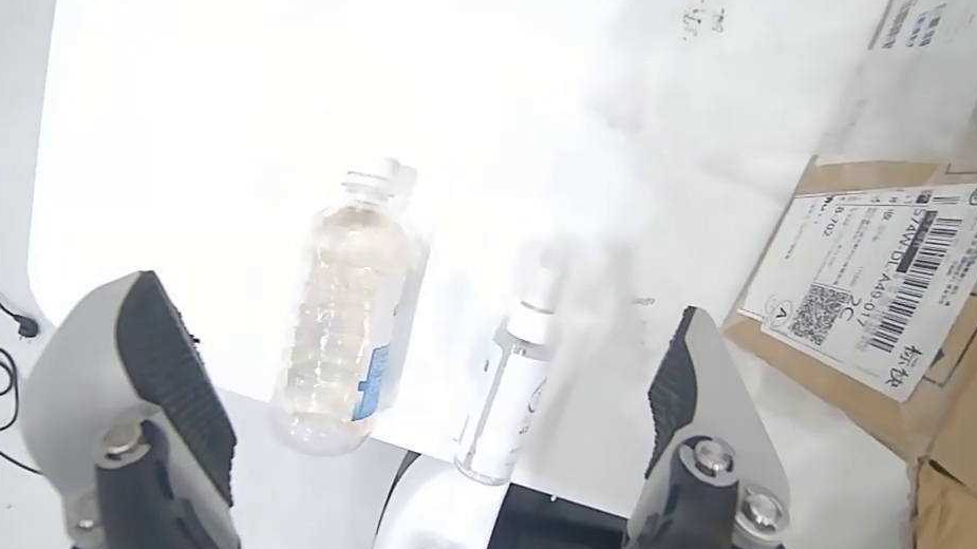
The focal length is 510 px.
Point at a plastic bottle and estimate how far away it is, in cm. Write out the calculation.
Position in the image: (329, 389)
Endpoints: (314, 452), (382, 159)
Apparent size = sqrt((382 - 314)^2 + (452 - 159)^2) = 301 px
Actual size: about 18.8 cm
Distance from the camera = focal length * actual size / apparent size = 510 * 18.8 / 301 = 31.9 cm
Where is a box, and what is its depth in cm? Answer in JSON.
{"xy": [939, 272], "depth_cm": 15.8}
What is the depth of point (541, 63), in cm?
29.8
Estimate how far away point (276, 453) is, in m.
1.051
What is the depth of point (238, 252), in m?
0.346
